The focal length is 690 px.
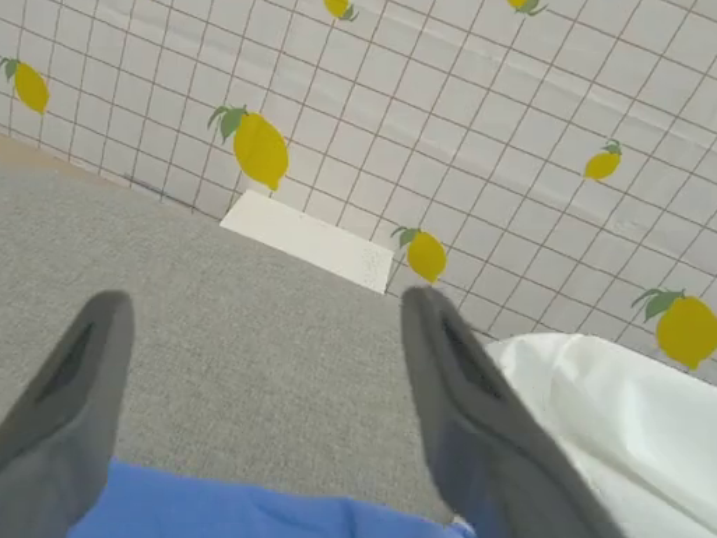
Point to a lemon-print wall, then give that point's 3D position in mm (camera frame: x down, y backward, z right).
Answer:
[396,35], at (-263, -792, 40)

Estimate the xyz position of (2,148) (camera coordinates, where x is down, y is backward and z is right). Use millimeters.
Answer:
(-172, -912, -502)

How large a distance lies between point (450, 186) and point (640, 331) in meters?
0.296

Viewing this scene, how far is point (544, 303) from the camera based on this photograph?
3.013 feet

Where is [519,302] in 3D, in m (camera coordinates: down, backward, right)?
(0.042, -0.924, 0.199)

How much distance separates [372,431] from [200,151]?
2.184 feet

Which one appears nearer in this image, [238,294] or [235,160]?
[238,294]

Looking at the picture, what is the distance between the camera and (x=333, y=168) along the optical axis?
0.874 m

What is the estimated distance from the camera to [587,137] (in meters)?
0.817

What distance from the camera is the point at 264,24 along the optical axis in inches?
31.57

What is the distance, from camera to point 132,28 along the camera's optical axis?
2.694 ft

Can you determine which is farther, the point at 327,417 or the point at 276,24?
the point at 276,24

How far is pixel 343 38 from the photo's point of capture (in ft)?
2.626

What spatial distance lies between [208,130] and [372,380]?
0.624 metres

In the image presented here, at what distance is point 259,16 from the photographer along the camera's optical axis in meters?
0.798

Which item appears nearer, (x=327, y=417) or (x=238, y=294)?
(x=327, y=417)

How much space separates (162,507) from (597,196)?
731 mm

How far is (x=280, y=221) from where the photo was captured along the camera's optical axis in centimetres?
87.0
